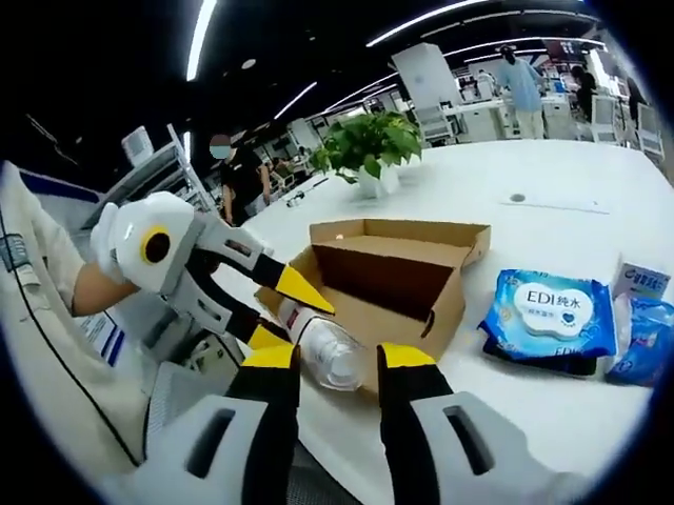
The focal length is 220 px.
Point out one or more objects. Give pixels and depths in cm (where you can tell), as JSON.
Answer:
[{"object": "white counter", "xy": [548, 184]}, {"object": "potted plant", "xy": [371, 147], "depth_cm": 61.5}, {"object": "open cardboard shoe box", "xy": [395, 276], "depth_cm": 29.6}, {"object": "blue wipes pack", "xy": [550, 318]}]

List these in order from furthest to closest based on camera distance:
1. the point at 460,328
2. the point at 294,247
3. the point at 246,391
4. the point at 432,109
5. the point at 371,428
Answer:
the point at 432,109, the point at 294,247, the point at 460,328, the point at 371,428, the point at 246,391

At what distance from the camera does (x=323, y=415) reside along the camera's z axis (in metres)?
0.222

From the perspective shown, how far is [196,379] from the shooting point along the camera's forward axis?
0.730ft

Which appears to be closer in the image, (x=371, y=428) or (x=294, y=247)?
(x=371, y=428)

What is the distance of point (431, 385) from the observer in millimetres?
65

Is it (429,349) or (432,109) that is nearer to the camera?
(429,349)

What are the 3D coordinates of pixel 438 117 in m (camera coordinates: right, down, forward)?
(1.436, -1.886, 2.534)

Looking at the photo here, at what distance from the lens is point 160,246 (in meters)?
0.119

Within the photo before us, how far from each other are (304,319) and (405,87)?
6125 mm

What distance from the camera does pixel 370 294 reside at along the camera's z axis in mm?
370

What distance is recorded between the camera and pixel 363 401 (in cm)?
22.0

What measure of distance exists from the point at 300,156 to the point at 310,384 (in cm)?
645.9

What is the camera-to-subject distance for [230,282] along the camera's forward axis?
74.6 cm

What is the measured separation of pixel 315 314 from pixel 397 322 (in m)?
0.186

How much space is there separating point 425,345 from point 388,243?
0.766 feet

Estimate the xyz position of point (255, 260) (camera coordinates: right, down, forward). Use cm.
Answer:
(-6.3, 0.9, 16.0)

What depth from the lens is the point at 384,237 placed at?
1.558 ft
